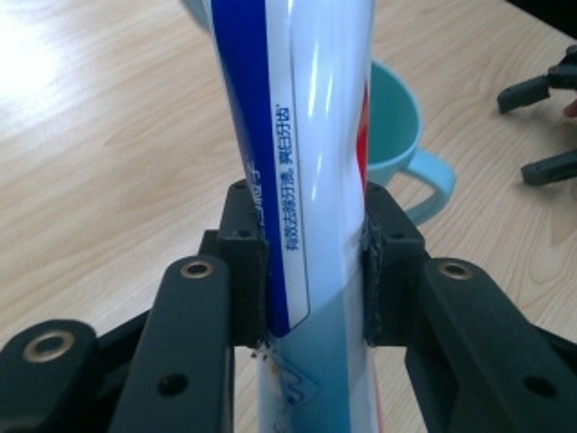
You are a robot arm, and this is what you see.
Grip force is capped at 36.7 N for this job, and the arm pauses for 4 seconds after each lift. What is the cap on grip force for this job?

The grip force is capped at 36.7 N.

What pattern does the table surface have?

It has a light wood grain pattern.

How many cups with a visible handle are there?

One

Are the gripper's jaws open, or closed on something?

Closed on an object

Report the depth value at the spot at (199, 188). Reply in plain English.

The spot at (199, 188) is at a depth of 27.8 cm.

How far does the spot at (193, 128) lie from the point of view of this shot? Reply in plain English.

The spot at (193, 128) appears at a camera distance of 30.4 cm.

When you look at this picture and think about how far things are from the camera, which would you say is nearer, the spot at (224, 157) or the spot at (65, 309)? Reply in plain English.

Of the spot at (224, 157) and the spot at (65, 309), the lower depth value goes to the spot at (65, 309).

How far into the scene is the tube at (321, 181), counting from the camera? Reply in plain English.

As far as I can tell, the tube at (321, 181) is 8.0 cm from the camera.

